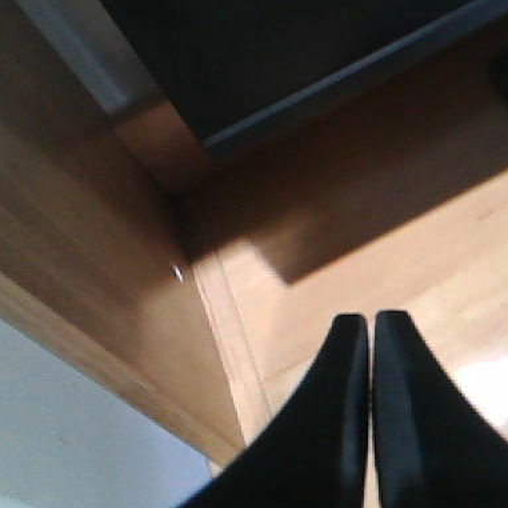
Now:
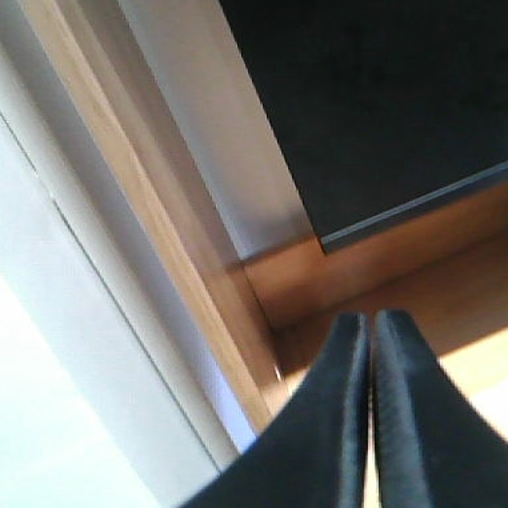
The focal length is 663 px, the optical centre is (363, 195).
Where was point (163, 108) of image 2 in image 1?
out of view
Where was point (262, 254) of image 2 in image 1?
[135, 107]
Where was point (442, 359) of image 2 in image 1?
[382, 236]
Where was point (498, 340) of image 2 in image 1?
[451, 210]
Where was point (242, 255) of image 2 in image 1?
[107, 108]
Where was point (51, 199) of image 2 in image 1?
out of view
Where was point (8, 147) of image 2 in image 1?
out of view
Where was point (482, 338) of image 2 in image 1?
[431, 206]
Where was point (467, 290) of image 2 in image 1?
[410, 135]
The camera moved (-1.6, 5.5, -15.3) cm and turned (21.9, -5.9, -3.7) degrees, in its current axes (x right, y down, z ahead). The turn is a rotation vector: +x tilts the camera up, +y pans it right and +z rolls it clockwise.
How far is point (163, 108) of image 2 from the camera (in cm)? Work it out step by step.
In image 1: out of view, so can't triangulate
Estimated depth ≈ 51.0 cm
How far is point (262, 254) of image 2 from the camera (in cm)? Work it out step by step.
In image 1: (135, 107)
Lens distortion: small
Without the rotation = (135, 107) rotated by (-21.9, 5.9, 3.7) degrees = (204, 351)
Parallax in y = 351 - 254 = 97 px
Pixels from centre = 351 - 195 = 156 px
Depth = (focal length × move down - pixels from centre × move ahead) / parallax = (663 × 5.5 - 156 × (-15.3)) / 97 = (3646.5 - (-2386.8)) / 97 = 6033.3 / 97 = 62.2 cm
